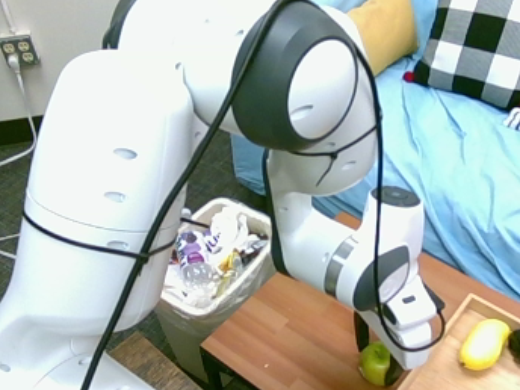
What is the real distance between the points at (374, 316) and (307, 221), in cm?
22.9
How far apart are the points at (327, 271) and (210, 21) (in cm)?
41.1
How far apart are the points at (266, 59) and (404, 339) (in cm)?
55.0
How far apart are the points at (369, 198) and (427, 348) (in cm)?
24.0
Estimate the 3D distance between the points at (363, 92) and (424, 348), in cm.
45.4
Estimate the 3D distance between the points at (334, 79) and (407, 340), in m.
0.52
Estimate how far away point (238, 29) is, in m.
0.41
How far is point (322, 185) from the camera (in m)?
0.60
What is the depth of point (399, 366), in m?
0.93
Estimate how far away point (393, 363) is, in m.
0.93
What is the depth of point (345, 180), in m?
0.59
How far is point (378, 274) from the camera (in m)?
0.74
